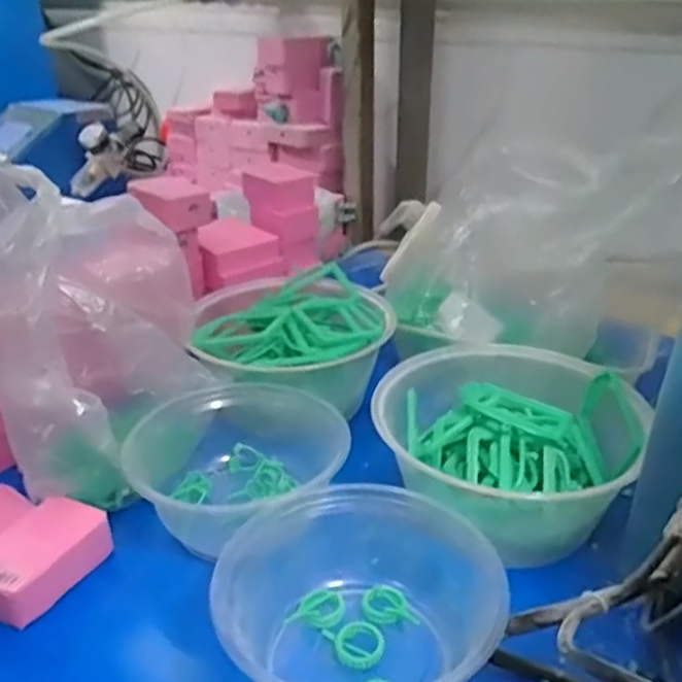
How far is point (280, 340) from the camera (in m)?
0.525
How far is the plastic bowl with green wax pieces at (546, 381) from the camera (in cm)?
44.6
